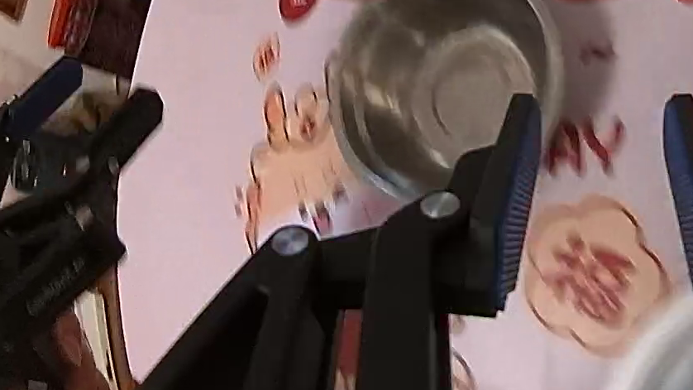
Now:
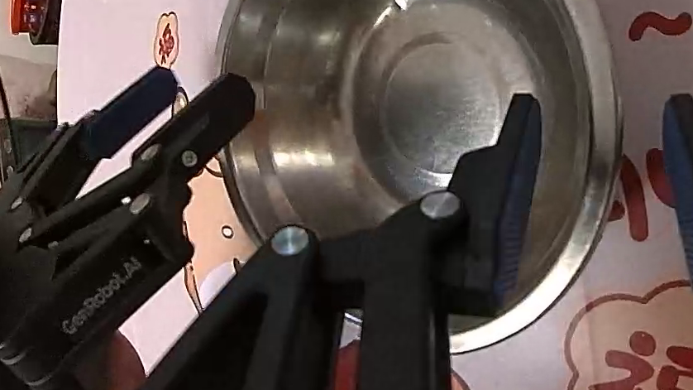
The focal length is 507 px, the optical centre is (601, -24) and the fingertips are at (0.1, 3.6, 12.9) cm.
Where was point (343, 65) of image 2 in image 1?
[412, 73]
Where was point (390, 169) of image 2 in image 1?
[436, 129]
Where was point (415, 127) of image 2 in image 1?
[454, 105]
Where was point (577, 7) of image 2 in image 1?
[553, 45]
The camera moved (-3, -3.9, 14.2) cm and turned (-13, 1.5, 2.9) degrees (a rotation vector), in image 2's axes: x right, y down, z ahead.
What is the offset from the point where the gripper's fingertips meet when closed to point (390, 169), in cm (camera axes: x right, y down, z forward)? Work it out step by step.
Match in image 1: (436, 129)
Lens distortion: large, but it has little effect on this depth
Corrected for the turn = (436, 129) rotated by (13, -1.5, -2.9) degrees = (433, 18)
Parallax in y = 18 - 169 = -151 px
Pixels from centre = 18 - (-24) = 42 px
Depth = (focal length * move down - pixels from centre * move ahead) / parallax = (507 * (-3.9) - 42 * 14.2) / (-151) = (-1977.3 - 596.4) / (-151) = -2573.7 / (-151) = 17.0 cm
Right of the camera: about -8.0 cm
Down from the camera: about 7.3 cm
From the fingertips = (right, down, depth) - fingertips = (-8.0, 7.3, 17.0) - (0.1, 3.6, 12.9) = (-8.1, 3.7, 4.1) cm
Would closing now pinch that exact spot? no
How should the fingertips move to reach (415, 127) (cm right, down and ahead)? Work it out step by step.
Match in image 1: (454, 105)
Lens distortion: large, but it has little effect on this depth
Corrected for the turn = (454, 105) rotated by (13, -1.5, -2.9) degrees = (448, -5)
Parallax in y = -5 - 127 = -132 px
Pixels from centre = -5 - (-24) = 19 px
Depth = (focal length * move down - pixels from centre * move ahead) / parallax = (507 * (-3.9) - 19 * 14.2) / (-132) = (-1977.3 - 269.8) / (-132) = -2247.1 / (-132) = 17.0 cm
Right of the camera: about -6.8 cm
Down from the camera: about 5.5 cm
From the fingertips = (right, down, depth) - fingertips = (-6.8, 5.5, 17.0) - (0.1, 3.6, 12.9) = (-6.9, 1.9, 4.1) cm
Would closing now pinch that exact spot? no
